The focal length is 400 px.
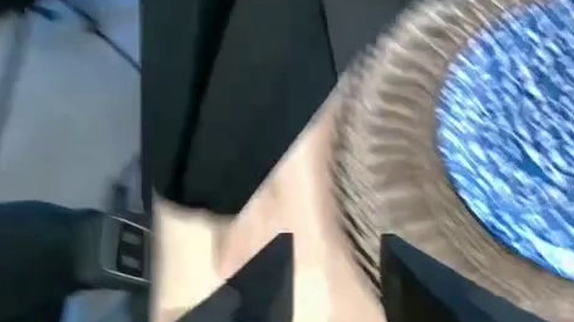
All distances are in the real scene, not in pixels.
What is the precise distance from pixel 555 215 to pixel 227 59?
247 millimetres

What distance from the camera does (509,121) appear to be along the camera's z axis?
0.272m

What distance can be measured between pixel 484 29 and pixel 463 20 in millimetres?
20

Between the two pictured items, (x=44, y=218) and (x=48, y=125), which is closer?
(x=44, y=218)

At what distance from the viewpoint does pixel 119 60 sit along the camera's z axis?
5.937 feet

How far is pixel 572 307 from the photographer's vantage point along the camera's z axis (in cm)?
20.7

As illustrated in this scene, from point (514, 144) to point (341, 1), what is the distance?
23.2 centimetres

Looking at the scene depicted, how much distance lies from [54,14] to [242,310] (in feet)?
8.531

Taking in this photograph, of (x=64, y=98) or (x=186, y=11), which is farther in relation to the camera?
(x=64, y=98)

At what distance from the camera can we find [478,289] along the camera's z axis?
69 mm

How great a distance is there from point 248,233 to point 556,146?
8.82 inches

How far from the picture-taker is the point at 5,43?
2.217m

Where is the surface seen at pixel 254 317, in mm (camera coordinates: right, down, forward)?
(-5, 25, 61)

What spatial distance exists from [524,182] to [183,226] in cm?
25.3

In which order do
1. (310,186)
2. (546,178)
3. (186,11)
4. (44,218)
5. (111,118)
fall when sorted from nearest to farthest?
1. (186,11)
2. (546,178)
3. (310,186)
4. (44,218)
5. (111,118)

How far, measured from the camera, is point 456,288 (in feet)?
0.227

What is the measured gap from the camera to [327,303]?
0.256m

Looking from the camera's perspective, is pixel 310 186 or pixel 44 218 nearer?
pixel 310 186

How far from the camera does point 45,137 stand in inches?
67.87

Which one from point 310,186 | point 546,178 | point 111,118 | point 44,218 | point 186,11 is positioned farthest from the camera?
point 111,118

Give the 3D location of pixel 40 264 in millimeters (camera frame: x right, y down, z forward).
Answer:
(-374, 158, 608)

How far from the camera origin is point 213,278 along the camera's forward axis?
0.955 ft

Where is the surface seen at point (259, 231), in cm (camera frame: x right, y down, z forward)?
(-2.0, 5.3, 29.8)
